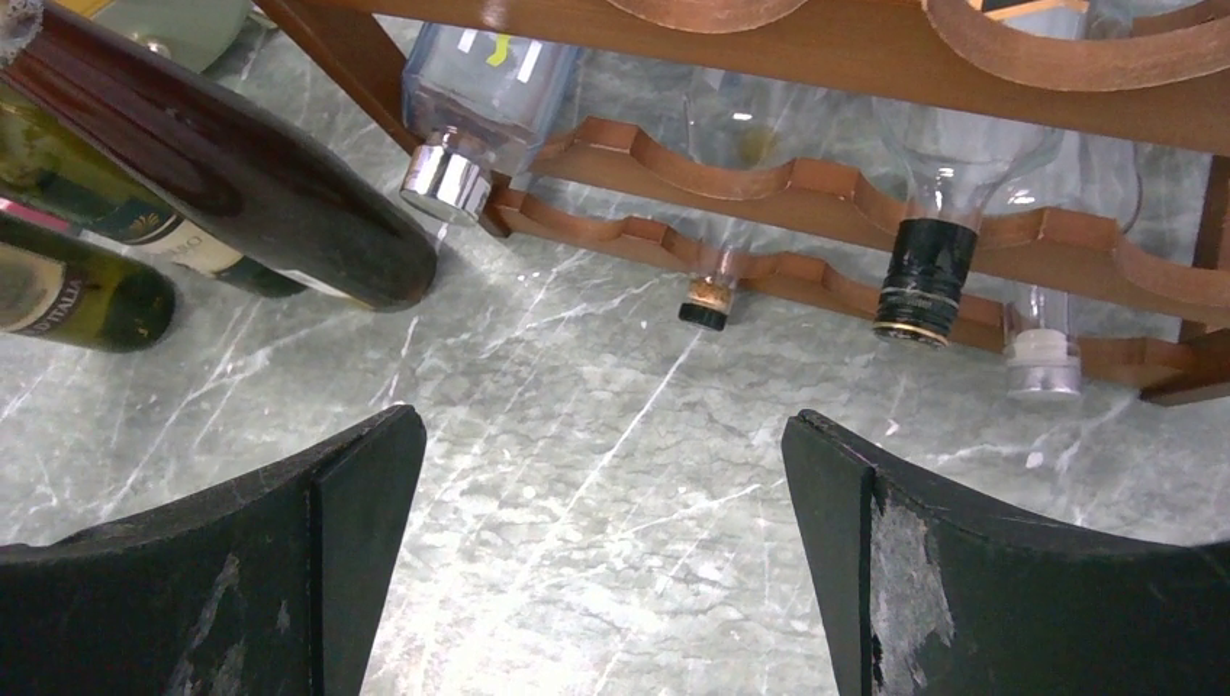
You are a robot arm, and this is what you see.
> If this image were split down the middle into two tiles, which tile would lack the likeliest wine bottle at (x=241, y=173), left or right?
Right
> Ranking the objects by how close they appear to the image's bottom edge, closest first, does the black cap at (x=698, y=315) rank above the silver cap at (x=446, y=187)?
Yes
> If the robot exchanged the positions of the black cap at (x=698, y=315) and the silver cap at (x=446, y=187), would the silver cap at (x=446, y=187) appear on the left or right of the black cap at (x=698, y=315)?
Right
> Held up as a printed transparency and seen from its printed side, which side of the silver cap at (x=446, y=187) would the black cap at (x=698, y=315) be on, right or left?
Right
